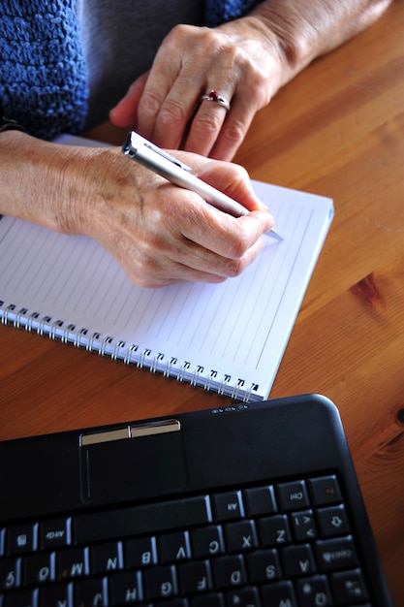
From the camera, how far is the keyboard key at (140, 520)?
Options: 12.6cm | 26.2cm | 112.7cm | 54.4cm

54.4cm

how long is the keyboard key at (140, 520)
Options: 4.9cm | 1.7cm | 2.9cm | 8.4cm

8.4cm

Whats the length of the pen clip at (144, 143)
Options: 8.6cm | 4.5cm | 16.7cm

4.5cm

